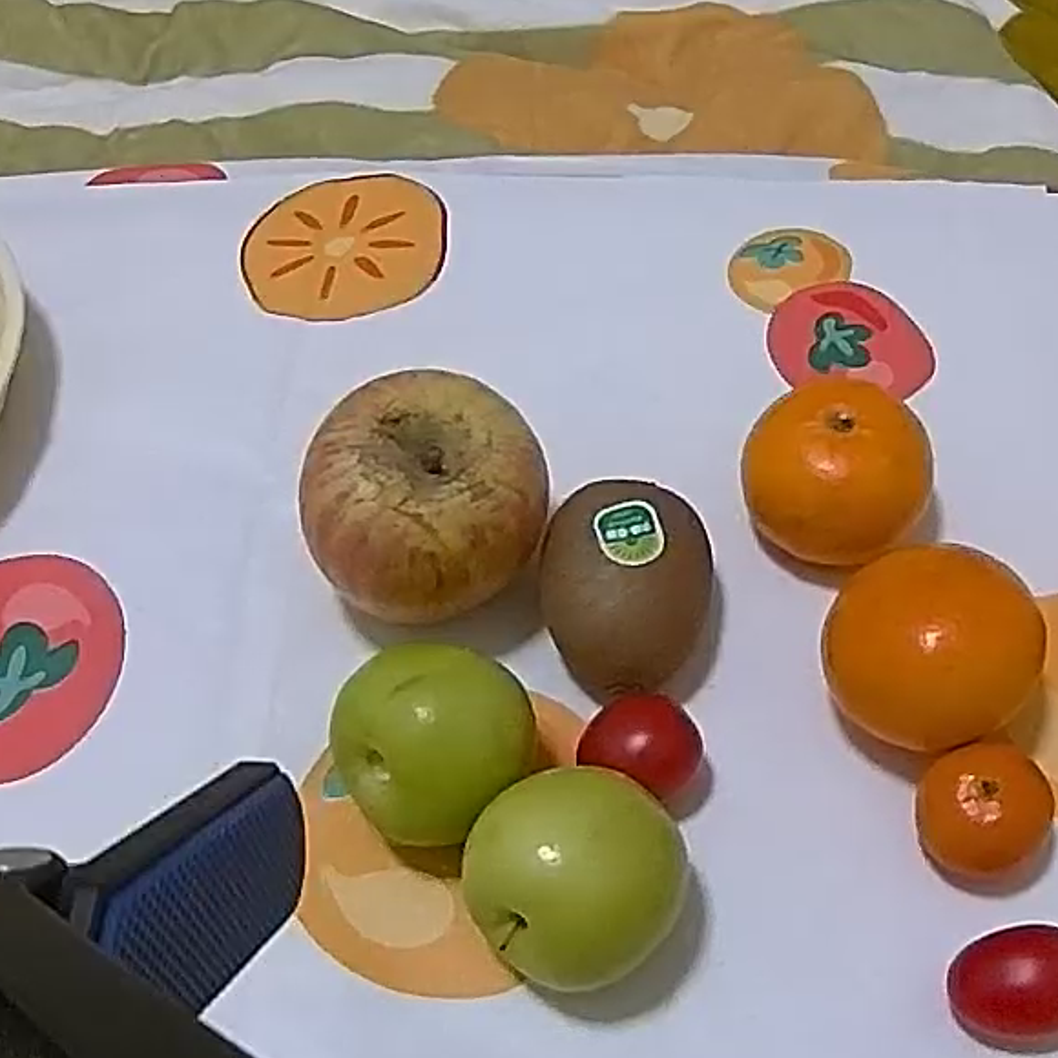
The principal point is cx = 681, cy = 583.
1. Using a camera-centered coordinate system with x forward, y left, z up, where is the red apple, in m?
(0.362, 0.081, -0.018)
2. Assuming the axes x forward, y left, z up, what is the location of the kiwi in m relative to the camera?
(0.376, 0.027, -0.036)
